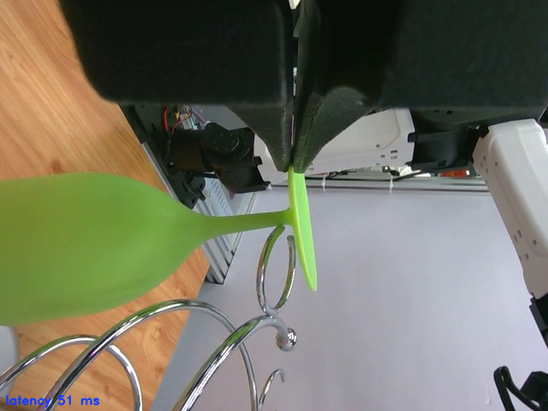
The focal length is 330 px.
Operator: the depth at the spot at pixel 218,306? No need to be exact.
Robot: about 666 mm
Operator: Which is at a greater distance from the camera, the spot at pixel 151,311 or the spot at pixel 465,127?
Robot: the spot at pixel 465,127
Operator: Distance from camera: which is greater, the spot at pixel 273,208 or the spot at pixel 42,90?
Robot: the spot at pixel 273,208
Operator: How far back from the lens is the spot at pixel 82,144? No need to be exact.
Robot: about 354 mm
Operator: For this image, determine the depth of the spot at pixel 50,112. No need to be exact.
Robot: about 318 mm
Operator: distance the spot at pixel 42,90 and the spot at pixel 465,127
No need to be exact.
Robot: about 435 mm
